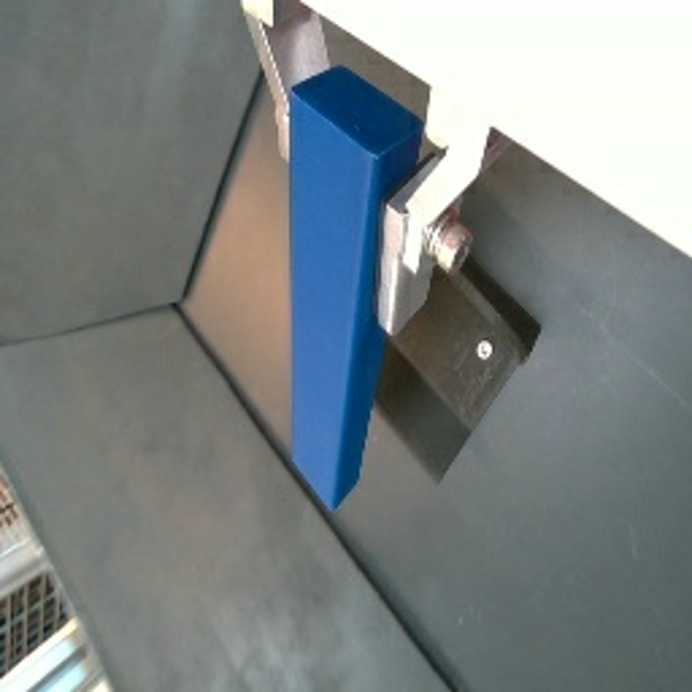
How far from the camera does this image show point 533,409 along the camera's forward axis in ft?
0.996

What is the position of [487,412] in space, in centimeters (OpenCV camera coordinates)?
(11.4, 3.8, 32.0)

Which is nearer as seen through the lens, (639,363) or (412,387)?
(639,363)

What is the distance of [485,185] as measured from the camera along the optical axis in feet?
0.983

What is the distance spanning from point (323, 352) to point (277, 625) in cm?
28.9

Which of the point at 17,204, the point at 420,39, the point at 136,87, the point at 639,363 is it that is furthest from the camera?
the point at 17,204

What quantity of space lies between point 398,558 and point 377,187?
32.2 cm

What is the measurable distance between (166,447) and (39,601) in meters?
0.839

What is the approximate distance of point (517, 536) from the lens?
0.322 metres

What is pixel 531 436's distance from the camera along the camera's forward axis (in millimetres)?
307

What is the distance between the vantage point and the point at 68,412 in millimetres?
435

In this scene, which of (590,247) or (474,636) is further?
(474,636)

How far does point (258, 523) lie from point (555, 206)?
12.60 inches

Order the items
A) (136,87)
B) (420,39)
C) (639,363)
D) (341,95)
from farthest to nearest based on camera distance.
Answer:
1. (136,87)
2. (639,363)
3. (341,95)
4. (420,39)

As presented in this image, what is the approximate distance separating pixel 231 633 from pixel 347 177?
35.7 cm

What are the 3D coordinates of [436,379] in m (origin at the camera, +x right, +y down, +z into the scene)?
(0.077, 0.020, 0.330)

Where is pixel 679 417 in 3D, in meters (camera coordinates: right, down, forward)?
(0.213, 0.034, 0.261)

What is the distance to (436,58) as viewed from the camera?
0.261 feet

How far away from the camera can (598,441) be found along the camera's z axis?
285mm

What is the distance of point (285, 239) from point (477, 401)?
20.1cm

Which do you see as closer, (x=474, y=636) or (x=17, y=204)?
(x=474, y=636)

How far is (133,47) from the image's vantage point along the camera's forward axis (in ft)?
1.152

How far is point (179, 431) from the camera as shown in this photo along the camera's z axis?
429mm
